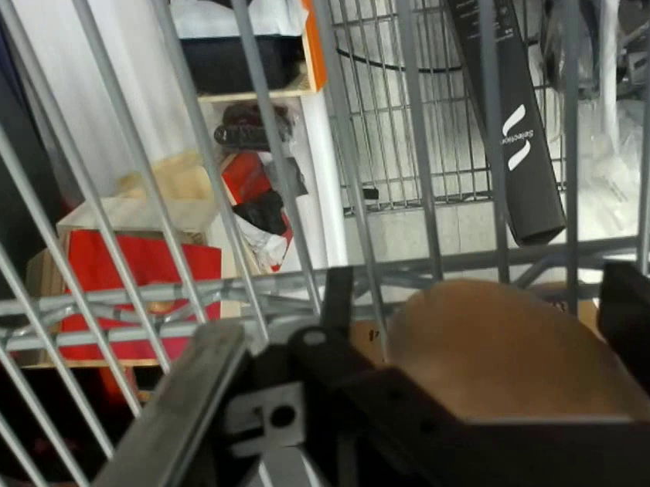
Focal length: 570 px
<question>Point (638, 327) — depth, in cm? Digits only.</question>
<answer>14.0</answer>
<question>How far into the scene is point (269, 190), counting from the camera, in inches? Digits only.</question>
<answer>22.2</answer>
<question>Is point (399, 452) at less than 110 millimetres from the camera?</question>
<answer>yes</answer>
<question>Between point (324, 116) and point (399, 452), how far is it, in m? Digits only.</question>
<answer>0.521</answer>
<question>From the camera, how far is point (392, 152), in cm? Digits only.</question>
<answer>80.7</answer>
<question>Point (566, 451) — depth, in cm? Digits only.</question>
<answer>8.6</answer>
